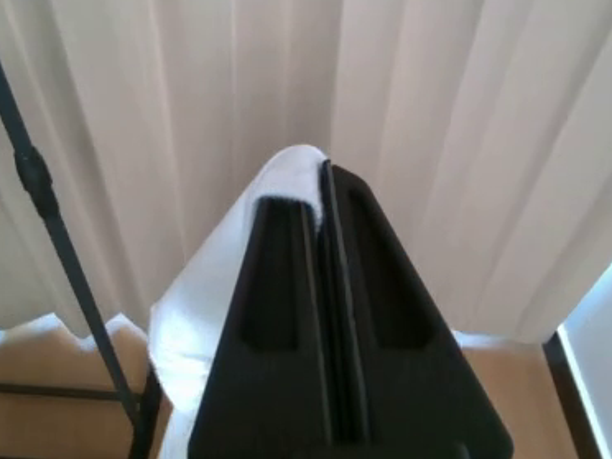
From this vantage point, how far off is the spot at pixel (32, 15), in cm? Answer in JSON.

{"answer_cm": 72.7}

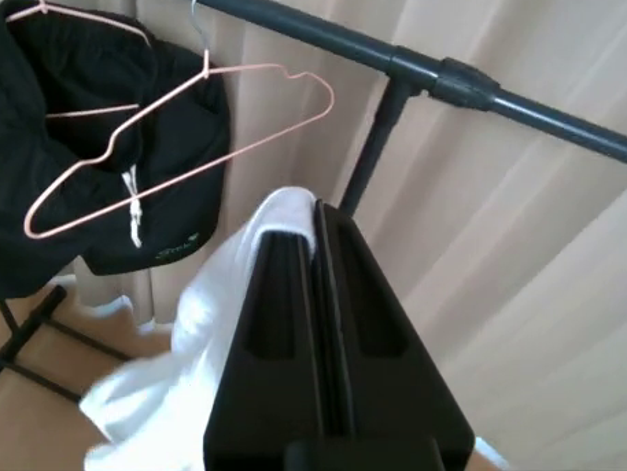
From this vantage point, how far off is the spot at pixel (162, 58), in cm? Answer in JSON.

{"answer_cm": 57.5}

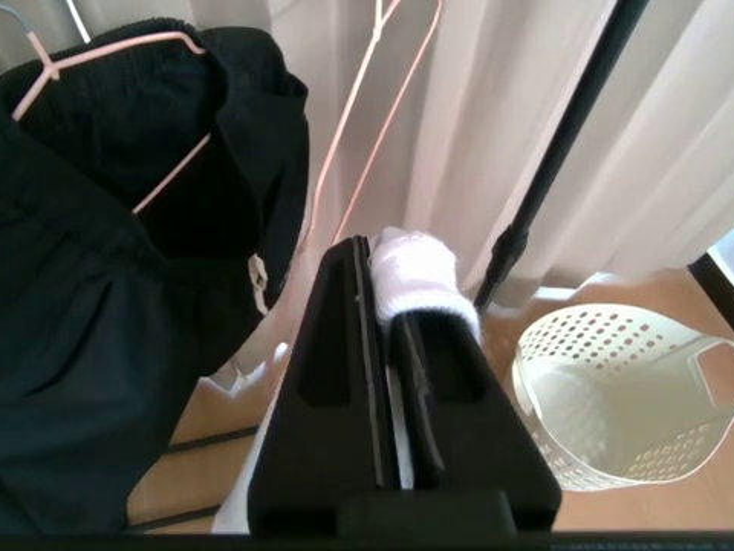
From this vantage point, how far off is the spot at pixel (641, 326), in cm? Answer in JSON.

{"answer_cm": 117.6}

